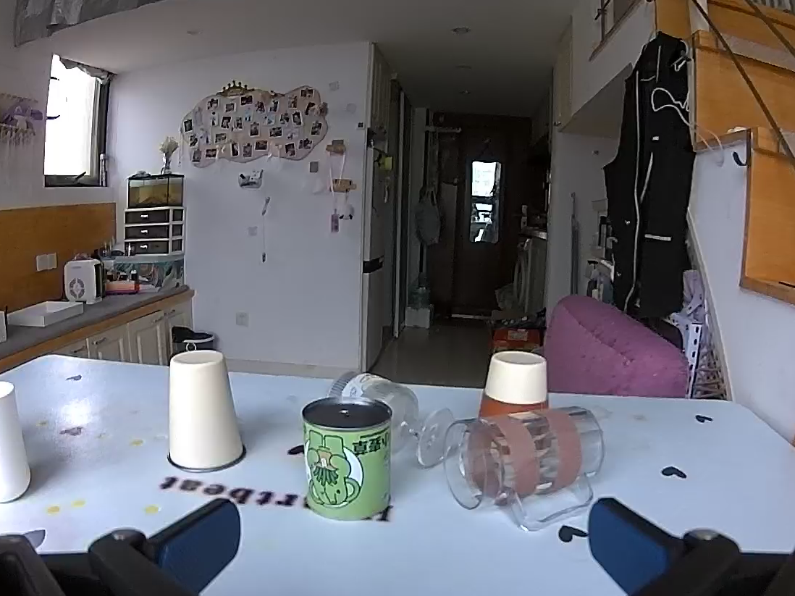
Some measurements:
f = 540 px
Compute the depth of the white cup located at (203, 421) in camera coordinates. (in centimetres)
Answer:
47.7 cm
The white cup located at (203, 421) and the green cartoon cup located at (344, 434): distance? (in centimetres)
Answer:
16.4 cm
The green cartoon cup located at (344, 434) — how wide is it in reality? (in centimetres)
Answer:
6.6 cm
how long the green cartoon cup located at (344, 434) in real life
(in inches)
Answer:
3.9 in
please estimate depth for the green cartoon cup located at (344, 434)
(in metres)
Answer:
0.402 m
